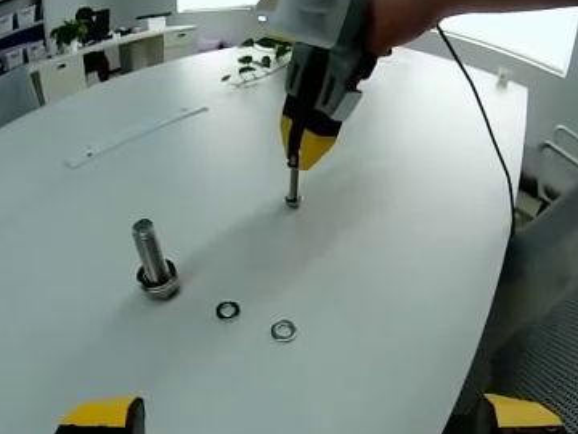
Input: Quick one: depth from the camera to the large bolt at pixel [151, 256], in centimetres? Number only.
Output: 24.3
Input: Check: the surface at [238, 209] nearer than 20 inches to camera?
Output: Yes
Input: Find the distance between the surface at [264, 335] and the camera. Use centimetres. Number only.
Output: 24.2
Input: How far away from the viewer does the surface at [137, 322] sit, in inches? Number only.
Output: 9.6
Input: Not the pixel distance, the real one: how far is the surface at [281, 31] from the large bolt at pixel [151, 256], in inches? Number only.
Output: 7.6
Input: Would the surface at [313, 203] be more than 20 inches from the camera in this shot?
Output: No
